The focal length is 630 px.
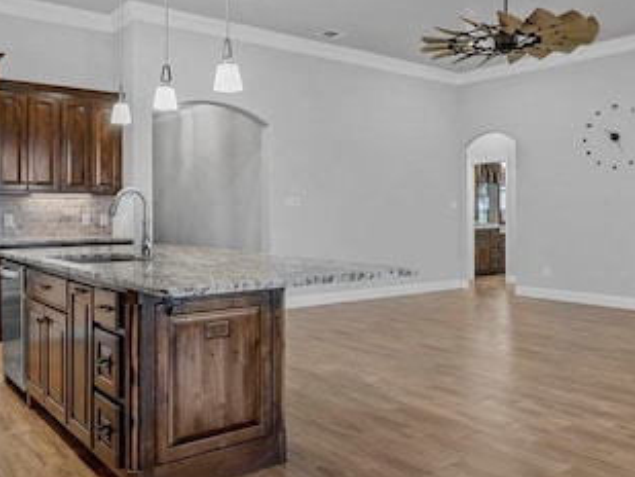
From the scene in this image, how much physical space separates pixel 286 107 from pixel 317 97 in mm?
516

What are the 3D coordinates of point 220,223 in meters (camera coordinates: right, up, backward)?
(-1.29, 0.22, -8.35)

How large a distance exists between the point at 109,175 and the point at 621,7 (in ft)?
17.9

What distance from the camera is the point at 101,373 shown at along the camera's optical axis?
2864mm

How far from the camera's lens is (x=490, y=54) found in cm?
535

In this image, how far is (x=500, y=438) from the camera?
3.36 m

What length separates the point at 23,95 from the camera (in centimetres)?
578

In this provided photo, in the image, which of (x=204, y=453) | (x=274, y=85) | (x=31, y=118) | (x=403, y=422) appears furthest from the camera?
(x=274, y=85)

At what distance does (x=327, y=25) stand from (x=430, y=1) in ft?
4.31

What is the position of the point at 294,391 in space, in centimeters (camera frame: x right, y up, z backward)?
(-15, -98, -417)

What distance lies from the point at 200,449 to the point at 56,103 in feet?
14.4

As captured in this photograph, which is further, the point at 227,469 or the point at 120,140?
the point at 120,140

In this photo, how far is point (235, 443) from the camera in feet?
9.43

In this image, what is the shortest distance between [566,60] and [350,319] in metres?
4.36

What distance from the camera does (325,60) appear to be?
7850mm

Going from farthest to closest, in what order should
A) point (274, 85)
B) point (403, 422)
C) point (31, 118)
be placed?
1. point (274, 85)
2. point (31, 118)
3. point (403, 422)

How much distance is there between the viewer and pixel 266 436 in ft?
9.77

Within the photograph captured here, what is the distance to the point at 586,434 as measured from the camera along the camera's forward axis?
3.42 m

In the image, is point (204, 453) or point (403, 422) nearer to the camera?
point (204, 453)

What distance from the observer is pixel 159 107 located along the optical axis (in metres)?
3.65

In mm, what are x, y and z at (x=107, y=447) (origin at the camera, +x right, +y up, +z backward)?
(-923, -909, -2820)

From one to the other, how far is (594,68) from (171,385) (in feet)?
23.0
